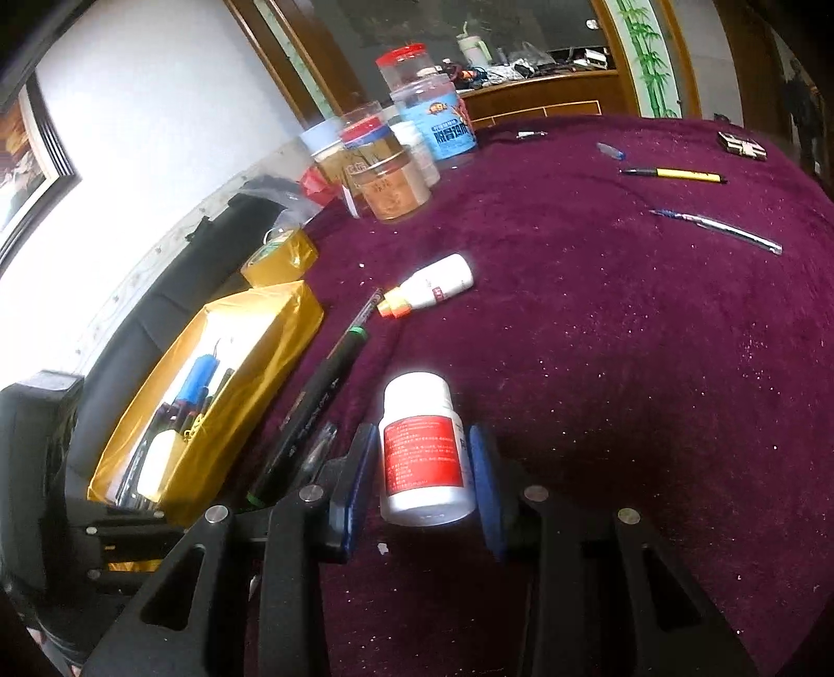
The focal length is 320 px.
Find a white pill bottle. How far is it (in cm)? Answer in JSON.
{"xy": [427, 473], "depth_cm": 9.8}
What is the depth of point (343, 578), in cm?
12.7
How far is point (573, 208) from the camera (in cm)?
25.6
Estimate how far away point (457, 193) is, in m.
0.37
